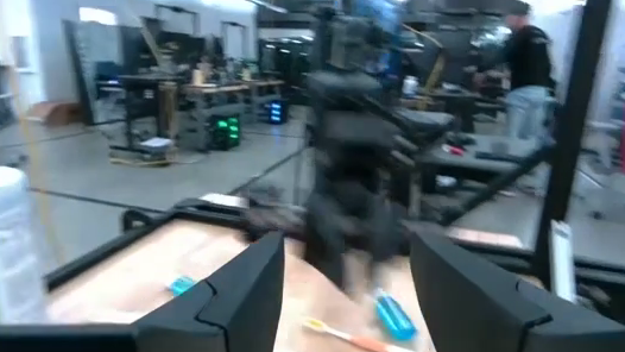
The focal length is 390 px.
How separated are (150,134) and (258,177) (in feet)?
6.255

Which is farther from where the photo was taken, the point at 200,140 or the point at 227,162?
the point at 200,140

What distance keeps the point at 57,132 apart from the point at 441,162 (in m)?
5.973

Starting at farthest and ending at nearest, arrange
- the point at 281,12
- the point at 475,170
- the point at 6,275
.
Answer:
the point at 281,12, the point at 475,170, the point at 6,275

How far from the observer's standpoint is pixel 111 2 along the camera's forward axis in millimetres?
5557

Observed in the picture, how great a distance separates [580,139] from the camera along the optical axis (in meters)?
0.605

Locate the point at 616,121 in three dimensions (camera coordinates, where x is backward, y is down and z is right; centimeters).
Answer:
(-337.6, -47.6, 267.9)

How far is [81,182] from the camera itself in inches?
150.14

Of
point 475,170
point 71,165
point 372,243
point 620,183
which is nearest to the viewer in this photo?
point 372,243

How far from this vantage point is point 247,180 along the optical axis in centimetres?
410.3

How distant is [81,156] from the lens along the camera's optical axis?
473.6 cm

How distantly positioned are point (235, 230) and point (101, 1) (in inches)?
240.66

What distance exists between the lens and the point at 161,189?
3721 mm

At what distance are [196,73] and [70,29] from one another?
1.956m

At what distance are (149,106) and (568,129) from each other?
197.96 inches

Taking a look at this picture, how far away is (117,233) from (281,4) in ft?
14.589

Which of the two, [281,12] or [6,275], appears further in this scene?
[281,12]

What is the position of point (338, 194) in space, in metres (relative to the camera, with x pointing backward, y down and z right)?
(-0.312, 0.015, 0.021)

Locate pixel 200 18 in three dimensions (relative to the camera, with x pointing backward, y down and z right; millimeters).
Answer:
(-5806, -2390, -1706)

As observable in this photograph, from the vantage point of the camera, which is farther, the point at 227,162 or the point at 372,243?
the point at 227,162

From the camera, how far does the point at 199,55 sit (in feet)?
17.893

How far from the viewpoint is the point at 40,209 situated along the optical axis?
123.01 inches

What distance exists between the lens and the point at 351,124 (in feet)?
1.039
